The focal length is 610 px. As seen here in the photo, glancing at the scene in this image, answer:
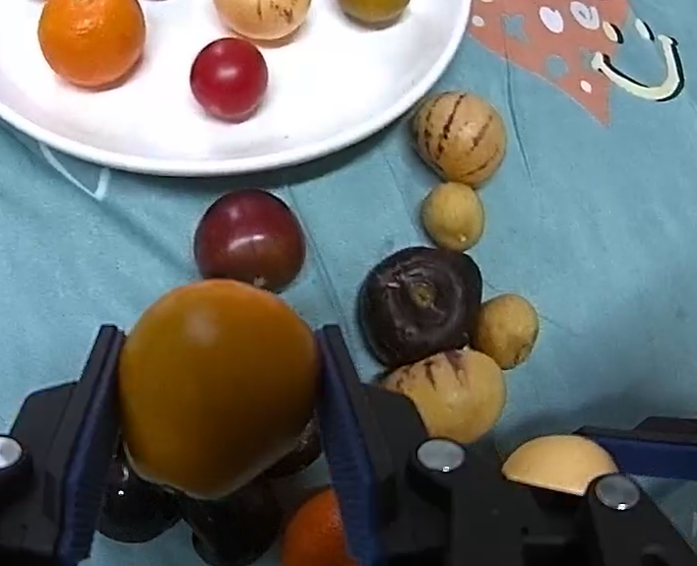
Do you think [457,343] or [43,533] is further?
[457,343]

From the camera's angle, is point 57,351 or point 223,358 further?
point 57,351

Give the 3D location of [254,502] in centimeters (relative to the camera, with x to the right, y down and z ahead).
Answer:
(-2.7, 7.2, 18.6)

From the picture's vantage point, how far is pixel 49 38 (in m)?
0.203

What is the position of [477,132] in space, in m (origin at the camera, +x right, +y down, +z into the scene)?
(0.052, -0.056, 0.227)

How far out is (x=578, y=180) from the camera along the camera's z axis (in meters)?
0.275

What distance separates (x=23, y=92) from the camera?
21.3 centimetres

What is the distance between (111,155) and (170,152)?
0.031m

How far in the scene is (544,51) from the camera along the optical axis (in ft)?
0.960

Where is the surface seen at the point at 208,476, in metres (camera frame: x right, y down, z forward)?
(-0.024, 0.035, 0.103)

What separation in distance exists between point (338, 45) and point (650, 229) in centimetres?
17.8

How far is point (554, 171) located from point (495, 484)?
221 millimetres

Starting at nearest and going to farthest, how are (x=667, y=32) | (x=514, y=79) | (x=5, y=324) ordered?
(x=5, y=324), (x=514, y=79), (x=667, y=32)

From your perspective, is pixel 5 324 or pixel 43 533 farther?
pixel 5 324

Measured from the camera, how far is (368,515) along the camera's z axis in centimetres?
8.1

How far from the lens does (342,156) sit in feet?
0.822

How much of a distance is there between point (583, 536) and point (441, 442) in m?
0.027

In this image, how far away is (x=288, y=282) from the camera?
217mm

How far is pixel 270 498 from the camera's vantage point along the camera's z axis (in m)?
0.192

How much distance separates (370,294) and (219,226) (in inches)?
2.39

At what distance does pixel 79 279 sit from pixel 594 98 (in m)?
0.264

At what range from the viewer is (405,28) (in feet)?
0.872

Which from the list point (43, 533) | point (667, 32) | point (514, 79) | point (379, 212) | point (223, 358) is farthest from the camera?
point (667, 32)
